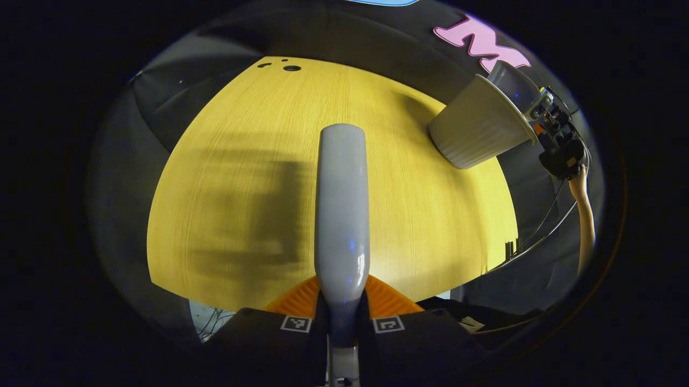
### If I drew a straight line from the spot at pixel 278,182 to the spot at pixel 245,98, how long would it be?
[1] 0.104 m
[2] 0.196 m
2

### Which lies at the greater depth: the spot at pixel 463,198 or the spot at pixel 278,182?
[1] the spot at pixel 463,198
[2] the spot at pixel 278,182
1

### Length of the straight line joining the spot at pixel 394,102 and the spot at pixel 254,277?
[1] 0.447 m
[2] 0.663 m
1

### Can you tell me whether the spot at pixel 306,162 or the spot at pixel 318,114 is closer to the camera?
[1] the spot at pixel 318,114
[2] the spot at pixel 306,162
2

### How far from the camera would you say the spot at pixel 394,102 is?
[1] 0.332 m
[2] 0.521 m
1

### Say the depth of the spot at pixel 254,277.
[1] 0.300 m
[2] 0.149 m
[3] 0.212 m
2

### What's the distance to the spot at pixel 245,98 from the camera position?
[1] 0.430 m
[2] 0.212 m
2

